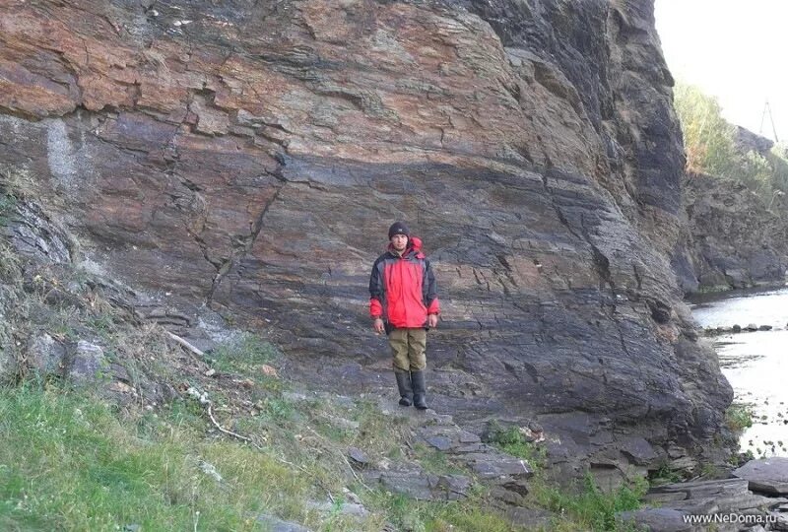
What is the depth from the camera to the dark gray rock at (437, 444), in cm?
798.8
